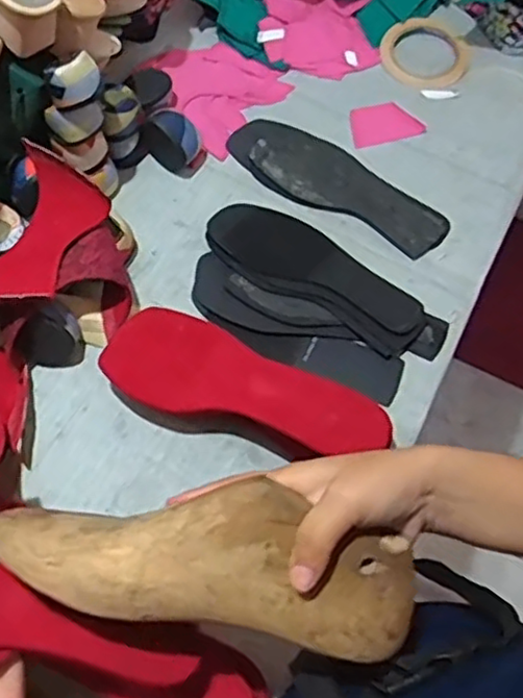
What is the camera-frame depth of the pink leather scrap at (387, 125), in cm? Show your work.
Edge pixels: (352, 139), (425, 125)
True size parallel to the image plane ≈ 8.4 cm
Apparent size = √((425 - 352)² + (139 - 125)²) = 74 px
Focal length ≈ 680 px
Depth = focal length × true size / apparent size = 680 × 8.4 / 74 = 77.2 cm
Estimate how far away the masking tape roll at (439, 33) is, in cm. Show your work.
Edge pixels: (379, 54), (470, 54)
True size parallel to the image plane ≈ 10.8 cm
Apparent size = 470 - 379 = 91 px
Depth = focal length × true size / apparent size = 680 × 10.8 / 91 = 80.7 cm
